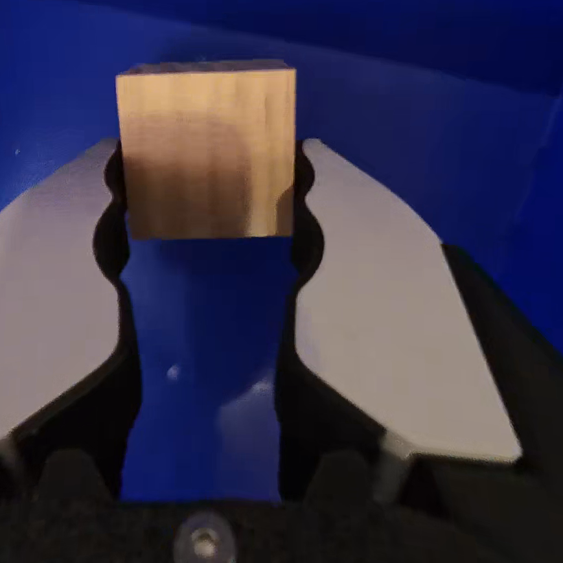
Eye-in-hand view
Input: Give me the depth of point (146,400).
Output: 18.5 cm
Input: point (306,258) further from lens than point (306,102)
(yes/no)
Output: no
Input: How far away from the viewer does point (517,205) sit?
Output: 16.7 cm
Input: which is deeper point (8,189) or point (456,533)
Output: point (8,189)
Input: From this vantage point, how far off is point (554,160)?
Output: 15.6 cm
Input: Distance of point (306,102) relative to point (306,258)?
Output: 6.2 cm
